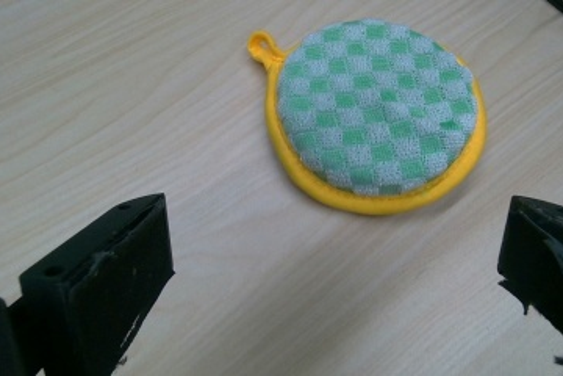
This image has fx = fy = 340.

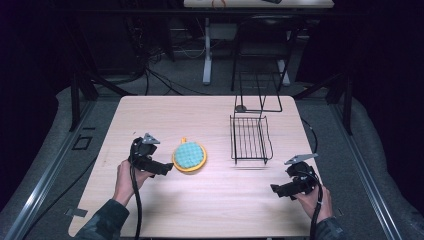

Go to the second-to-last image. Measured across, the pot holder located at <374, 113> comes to 11.6 cm.
